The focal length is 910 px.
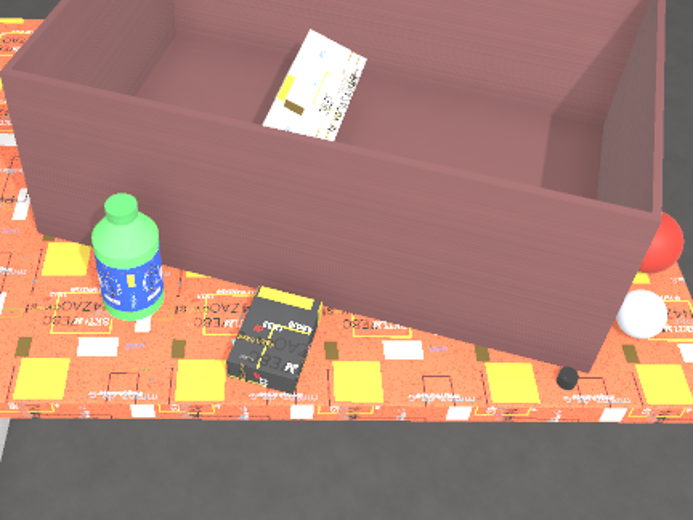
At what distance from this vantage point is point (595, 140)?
3.816 feet

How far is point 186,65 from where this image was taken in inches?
47.31

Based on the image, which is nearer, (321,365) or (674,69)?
(321,365)

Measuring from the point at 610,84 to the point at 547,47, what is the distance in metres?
0.09

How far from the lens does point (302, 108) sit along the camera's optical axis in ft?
3.40

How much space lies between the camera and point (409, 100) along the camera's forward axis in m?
1.19

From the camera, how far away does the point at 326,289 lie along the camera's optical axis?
36.84 inches

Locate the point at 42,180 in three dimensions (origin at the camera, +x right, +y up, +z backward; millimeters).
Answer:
(-313, 82, -922)

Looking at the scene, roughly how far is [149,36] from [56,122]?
334mm

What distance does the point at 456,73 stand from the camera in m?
1.18

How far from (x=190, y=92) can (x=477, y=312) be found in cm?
49.8

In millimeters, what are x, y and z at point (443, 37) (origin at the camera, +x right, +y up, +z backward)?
(122, 279, -1144)

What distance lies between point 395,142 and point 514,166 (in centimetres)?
14.7

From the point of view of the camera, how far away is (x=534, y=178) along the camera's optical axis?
110.7 centimetres

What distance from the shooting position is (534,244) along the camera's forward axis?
818mm

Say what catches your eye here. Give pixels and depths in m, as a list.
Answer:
- ball (642, 315): 0.928 m
- bottle (129, 260): 0.855 m
- box (275, 339): 0.889 m
